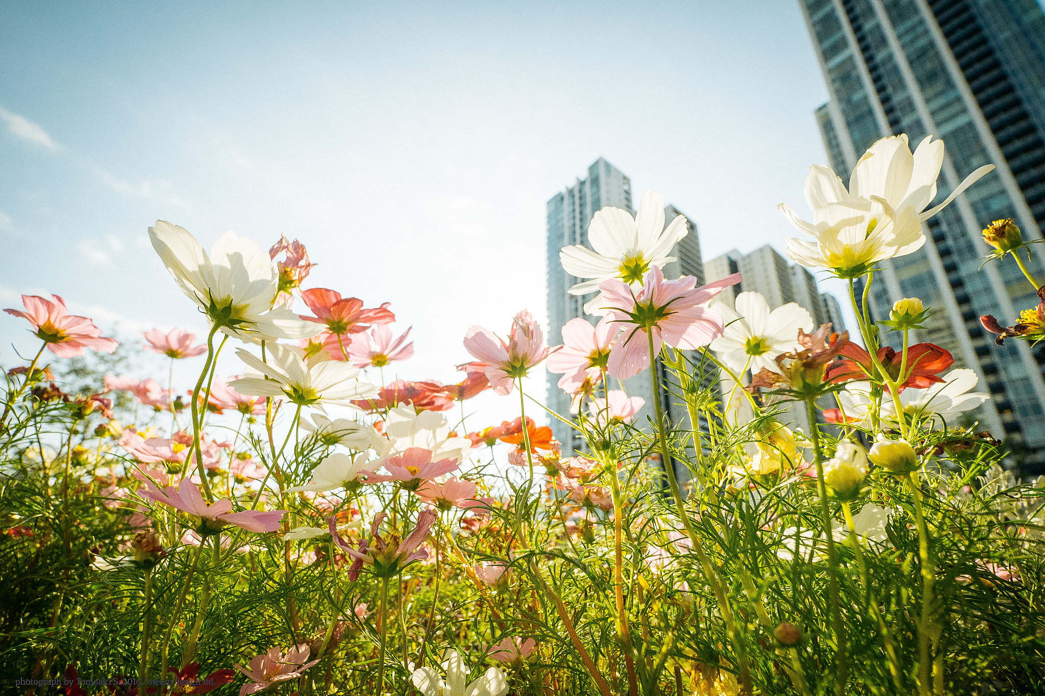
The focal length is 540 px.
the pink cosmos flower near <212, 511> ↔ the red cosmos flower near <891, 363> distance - 317 mm.
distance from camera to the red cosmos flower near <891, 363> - 261 mm.
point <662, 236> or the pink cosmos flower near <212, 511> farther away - Point <662, 236>.
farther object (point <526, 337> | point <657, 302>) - Point <526, 337>.
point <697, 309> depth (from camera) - 260 mm.
